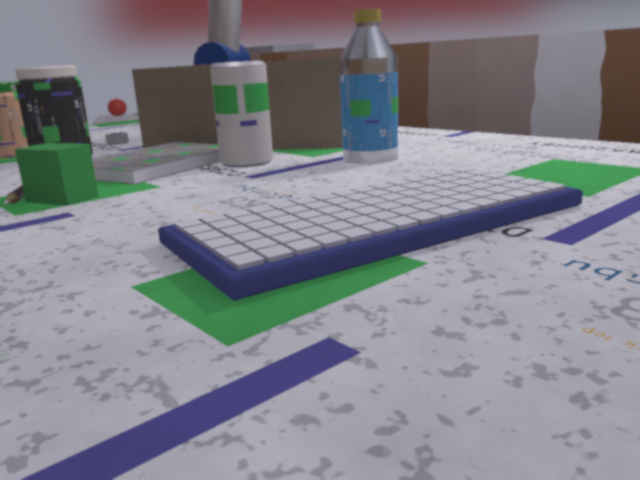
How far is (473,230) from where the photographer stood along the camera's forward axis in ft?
1.298

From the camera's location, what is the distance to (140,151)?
761mm

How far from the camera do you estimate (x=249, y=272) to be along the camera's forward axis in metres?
0.312

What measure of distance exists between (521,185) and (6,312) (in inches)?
14.69

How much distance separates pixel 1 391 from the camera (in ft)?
0.771

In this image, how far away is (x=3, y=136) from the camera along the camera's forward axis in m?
0.857

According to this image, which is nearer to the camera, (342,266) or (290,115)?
(342,266)

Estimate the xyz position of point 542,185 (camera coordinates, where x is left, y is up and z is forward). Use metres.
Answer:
(-0.177, 0.043, 0.456)

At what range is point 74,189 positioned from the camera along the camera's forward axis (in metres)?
0.553

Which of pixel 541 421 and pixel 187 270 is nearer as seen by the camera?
pixel 541 421

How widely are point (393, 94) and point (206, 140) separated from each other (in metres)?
0.299

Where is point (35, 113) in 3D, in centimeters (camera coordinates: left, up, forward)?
(37.9, 16.8, 76.3)

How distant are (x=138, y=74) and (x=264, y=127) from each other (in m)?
0.246

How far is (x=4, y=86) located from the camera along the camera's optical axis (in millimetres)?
844

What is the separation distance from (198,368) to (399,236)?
0.544 feet

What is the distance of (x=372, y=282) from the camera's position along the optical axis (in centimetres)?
32.6

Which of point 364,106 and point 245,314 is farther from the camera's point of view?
point 364,106

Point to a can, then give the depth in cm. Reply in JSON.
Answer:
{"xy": [242, 113], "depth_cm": 67.2}

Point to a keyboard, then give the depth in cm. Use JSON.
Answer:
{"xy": [355, 227], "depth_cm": 37.2}
